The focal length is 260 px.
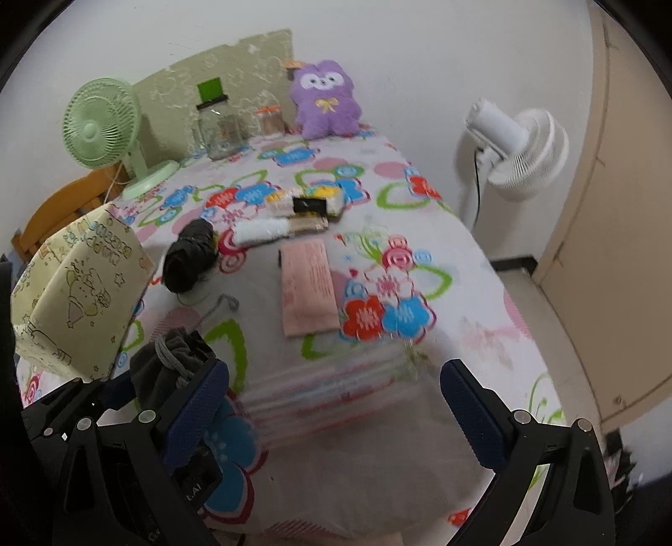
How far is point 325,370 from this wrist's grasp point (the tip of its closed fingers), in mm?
34

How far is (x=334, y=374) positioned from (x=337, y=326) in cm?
3.5

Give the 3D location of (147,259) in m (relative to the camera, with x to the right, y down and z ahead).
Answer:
(-0.206, -0.031, 0.230)

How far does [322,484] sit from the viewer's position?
11.1 centimetres

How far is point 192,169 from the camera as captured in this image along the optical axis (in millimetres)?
476

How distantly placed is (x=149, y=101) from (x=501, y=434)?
2.792 feet

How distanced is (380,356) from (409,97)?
26.77 inches

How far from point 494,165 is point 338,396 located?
2.229ft

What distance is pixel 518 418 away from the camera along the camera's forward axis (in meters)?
0.06

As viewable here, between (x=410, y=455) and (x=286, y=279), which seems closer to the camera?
(x=410, y=455)

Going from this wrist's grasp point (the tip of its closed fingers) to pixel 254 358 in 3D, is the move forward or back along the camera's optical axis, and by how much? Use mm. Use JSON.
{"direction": "forward", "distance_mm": 39}

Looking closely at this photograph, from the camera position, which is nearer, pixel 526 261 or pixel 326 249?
pixel 326 249

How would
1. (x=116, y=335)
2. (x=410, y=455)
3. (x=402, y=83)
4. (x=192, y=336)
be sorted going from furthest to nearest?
(x=402, y=83) → (x=116, y=335) → (x=192, y=336) → (x=410, y=455)

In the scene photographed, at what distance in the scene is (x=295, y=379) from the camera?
0.16m

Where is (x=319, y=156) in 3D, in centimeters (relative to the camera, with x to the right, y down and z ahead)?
(-2.4, -22.3, 39.8)

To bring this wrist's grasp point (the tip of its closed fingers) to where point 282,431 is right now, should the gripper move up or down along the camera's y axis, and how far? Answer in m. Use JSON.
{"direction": "down", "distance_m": 0.048}

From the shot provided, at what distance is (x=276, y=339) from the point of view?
0.582ft

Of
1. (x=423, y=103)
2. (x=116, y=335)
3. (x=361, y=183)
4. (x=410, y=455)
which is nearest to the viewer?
(x=410, y=455)

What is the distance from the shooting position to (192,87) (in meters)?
0.43

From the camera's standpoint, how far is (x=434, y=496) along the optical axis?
0.10 metres

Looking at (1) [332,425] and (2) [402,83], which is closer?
(1) [332,425]

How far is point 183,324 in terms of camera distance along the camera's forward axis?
192 millimetres

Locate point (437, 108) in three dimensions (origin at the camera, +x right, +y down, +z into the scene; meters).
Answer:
(0.288, -0.497, 0.548)

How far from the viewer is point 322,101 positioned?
426 millimetres

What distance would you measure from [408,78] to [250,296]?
0.67 meters

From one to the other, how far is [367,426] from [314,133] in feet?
1.68

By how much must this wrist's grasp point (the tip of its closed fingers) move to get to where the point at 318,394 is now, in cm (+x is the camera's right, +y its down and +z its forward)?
(-1.0, 2.8, 1.9)
